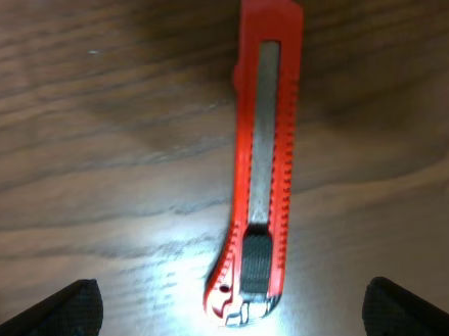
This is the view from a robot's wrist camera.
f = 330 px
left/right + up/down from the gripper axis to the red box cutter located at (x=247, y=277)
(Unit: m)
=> 0.007 meters to the right, then 0.032 meters down.
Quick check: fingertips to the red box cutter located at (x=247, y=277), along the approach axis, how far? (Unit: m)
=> About 0.049 meters.
